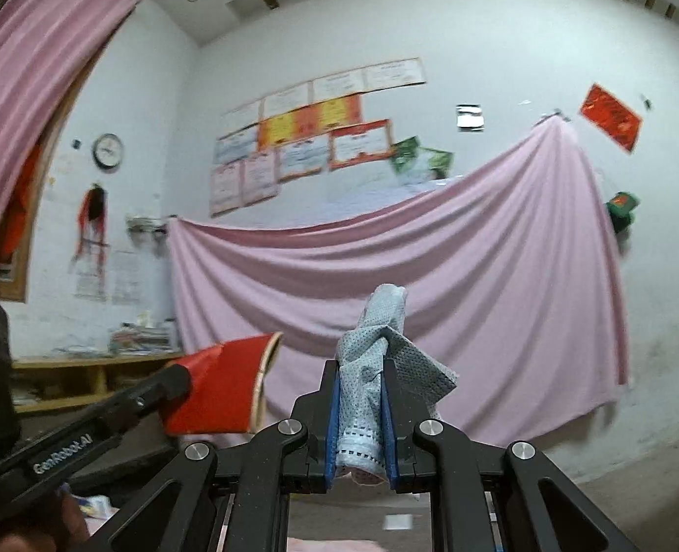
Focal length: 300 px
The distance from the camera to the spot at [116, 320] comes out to 117.3 cm.
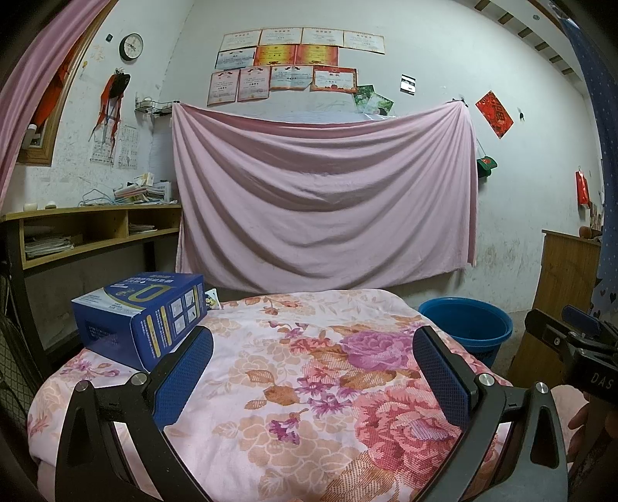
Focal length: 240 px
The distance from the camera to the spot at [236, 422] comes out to 16.0 cm.
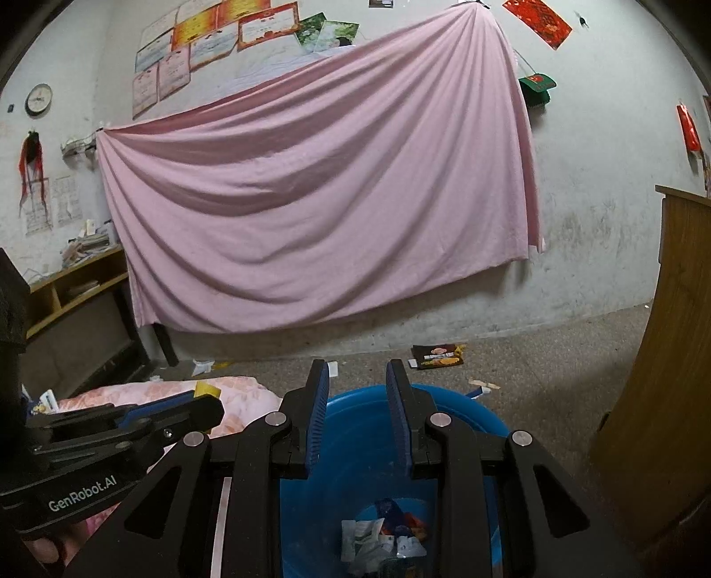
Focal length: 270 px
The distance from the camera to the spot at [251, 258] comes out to 97.6 cm.
